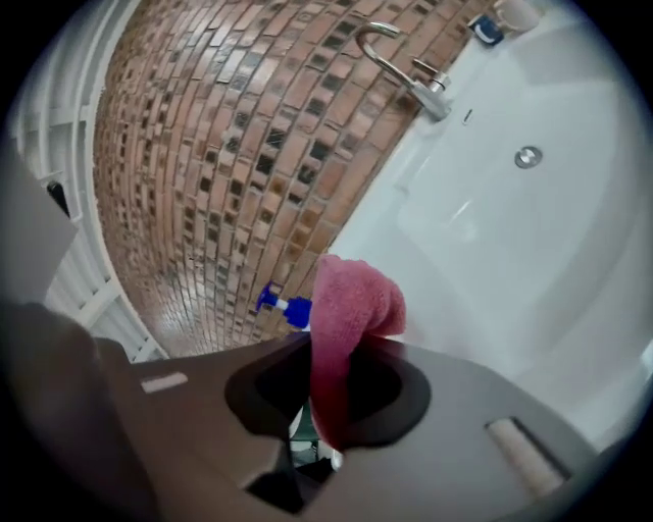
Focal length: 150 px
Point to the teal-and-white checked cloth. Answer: not found
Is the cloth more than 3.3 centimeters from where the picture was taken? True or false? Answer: true
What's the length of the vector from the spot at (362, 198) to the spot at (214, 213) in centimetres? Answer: 49.3
